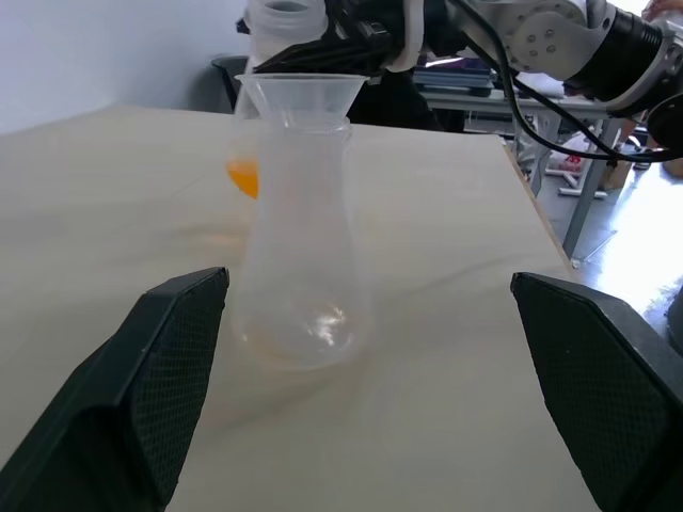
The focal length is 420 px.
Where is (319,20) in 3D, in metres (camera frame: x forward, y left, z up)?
(0.233, 0.012, 0.132)

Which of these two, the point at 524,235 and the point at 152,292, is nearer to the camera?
the point at 152,292

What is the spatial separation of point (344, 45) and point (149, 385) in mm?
225

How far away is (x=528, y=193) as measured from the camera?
49.6 cm

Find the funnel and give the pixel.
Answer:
(301, 95)

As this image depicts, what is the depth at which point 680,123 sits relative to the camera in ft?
0.975

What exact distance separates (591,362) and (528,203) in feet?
1.443

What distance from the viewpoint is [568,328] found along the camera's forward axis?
7.8cm

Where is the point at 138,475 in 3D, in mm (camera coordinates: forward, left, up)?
(61, 29, -32)

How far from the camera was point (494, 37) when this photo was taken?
266 millimetres

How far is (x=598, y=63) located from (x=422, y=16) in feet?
0.425

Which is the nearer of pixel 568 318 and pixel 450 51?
pixel 568 318

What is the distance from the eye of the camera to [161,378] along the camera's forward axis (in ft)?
0.212

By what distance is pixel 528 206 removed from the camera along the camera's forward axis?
1.507 feet

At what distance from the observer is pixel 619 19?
0.885 ft

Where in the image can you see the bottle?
(301, 251)

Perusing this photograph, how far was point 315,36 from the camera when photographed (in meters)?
0.234

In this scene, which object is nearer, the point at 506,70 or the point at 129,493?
the point at 129,493

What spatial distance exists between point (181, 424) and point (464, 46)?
0.296 meters
